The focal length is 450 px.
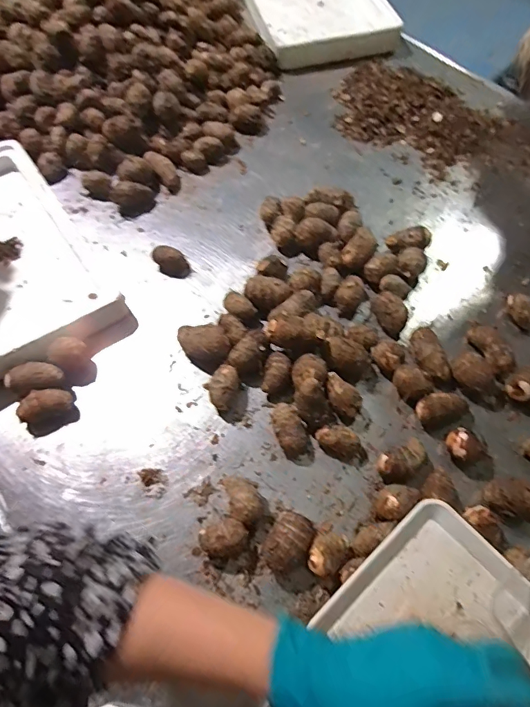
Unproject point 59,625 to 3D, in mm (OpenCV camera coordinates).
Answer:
(-134, 178, 290)

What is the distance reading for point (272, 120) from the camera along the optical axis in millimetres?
947

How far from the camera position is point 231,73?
3.082 feet

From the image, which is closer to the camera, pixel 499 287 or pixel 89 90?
pixel 499 287

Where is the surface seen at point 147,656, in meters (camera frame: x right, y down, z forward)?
(-0.078, 0.201, 0.292)

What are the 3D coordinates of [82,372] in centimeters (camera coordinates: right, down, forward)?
(-25.7, 2.9, 64.4)

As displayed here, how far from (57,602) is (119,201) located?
681mm

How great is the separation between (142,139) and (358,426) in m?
0.647

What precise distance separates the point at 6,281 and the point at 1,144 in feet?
0.983

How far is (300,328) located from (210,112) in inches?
21.70

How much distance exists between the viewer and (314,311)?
662 mm

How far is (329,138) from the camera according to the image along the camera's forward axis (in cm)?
90.0

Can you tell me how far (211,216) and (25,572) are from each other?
2.109 feet

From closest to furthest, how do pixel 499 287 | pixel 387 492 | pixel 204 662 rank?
pixel 204 662 → pixel 387 492 → pixel 499 287

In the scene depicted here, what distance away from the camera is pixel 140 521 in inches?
21.47

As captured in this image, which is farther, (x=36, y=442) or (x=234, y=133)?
(x=234, y=133)

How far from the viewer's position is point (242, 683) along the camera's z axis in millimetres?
287

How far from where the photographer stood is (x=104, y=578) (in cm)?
31.7

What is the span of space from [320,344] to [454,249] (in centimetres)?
32.4

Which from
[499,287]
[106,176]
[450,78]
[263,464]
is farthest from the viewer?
[450,78]

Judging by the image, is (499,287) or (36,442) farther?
(499,287)

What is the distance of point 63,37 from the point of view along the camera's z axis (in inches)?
34.25

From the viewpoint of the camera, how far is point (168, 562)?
524mm
